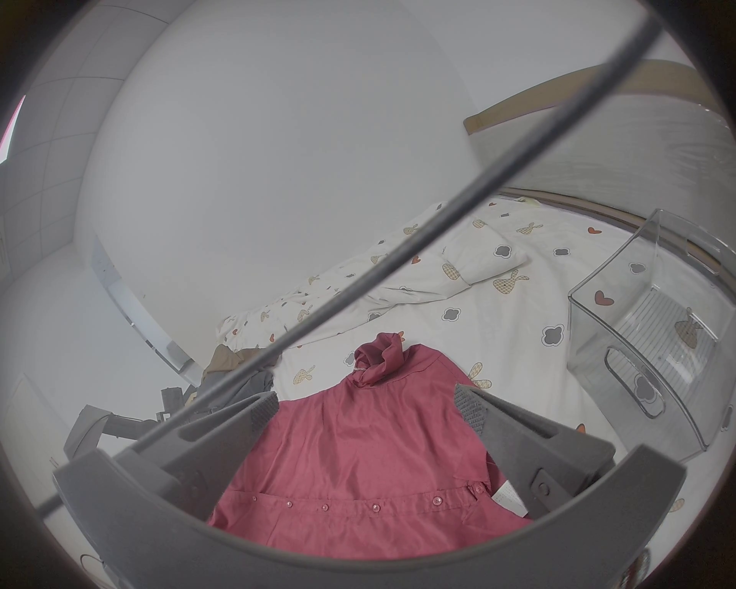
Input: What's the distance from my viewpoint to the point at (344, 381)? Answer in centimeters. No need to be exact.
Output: About 42 centimeters
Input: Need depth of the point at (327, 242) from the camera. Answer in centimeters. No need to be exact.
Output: About 106 centimeters
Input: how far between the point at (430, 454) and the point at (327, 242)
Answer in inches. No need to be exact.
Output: About 40 inches
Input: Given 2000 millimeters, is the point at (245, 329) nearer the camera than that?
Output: Yes
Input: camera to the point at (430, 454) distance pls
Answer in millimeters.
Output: About 233 millimeters
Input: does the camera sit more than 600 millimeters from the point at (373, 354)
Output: No
